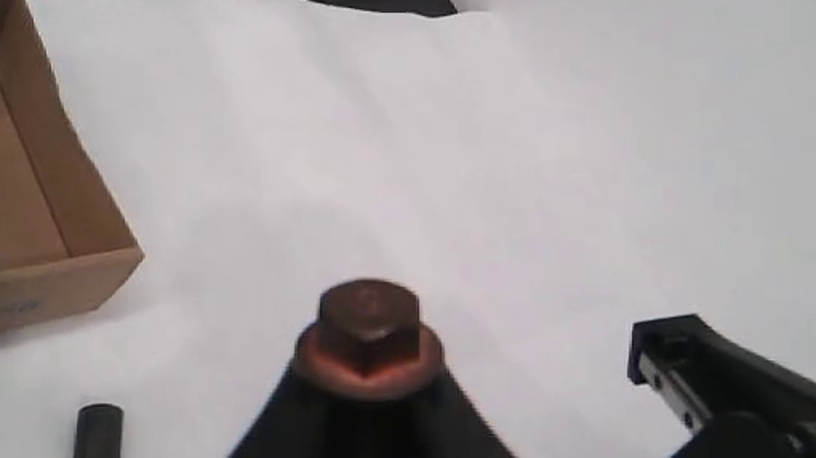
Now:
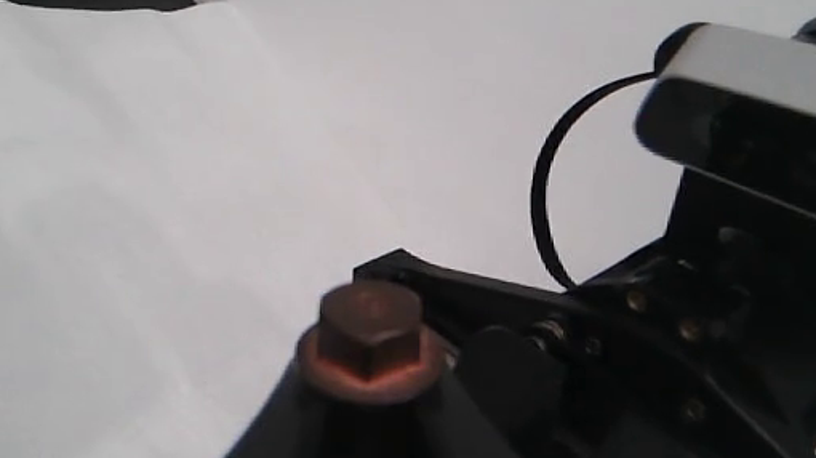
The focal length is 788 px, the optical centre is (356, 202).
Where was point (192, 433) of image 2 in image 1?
hidden
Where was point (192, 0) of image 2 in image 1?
[455, 8]
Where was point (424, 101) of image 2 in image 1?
[693, 126]
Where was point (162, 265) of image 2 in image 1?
[403, 257]
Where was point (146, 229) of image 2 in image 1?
[391, 221]
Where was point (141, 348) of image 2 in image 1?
hidden
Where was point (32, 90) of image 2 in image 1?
[305, 78]
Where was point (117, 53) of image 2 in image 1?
[382, 52]
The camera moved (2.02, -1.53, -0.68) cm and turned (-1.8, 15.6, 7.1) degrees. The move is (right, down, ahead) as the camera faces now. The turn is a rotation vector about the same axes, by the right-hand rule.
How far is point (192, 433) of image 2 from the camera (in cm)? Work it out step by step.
Same point in image 1: hidden, so can't triangulate
Depth by eye ≈ 43.7 cm
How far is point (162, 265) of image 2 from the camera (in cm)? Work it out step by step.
Same point in image 1: (403, 257)
Lens distortion: small
Corrected for the turn = (403, 257) rotated by (1.8, -15.6, -7.1) degrees = (192, 240)
Shift in x = 192 − 162 = 30 px
Pixels from centre = 192 − 356 = -164 px
Depth = (focal length × move right − pixels from centre × move ahead) ÷ shift = (788 × 2.02 − (-164) × (-0.68)) ÷ 30 = (1591.76 − 111.52) ÷ 30 = 1480.24 ÷ 30 = 49.3 cm
